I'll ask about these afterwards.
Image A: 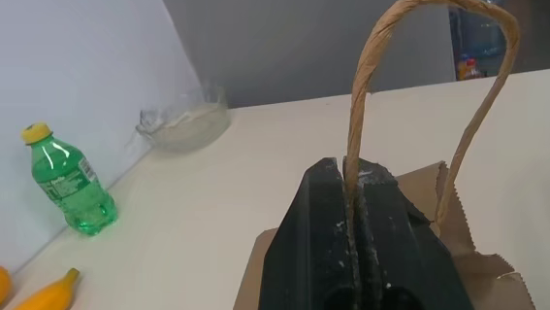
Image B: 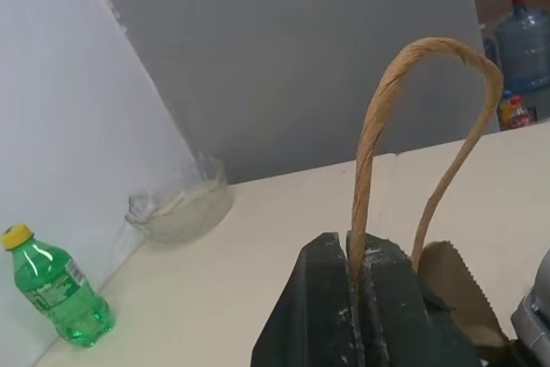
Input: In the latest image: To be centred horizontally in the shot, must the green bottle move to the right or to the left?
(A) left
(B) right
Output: (B)
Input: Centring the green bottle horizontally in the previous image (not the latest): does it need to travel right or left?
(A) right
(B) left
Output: (A)
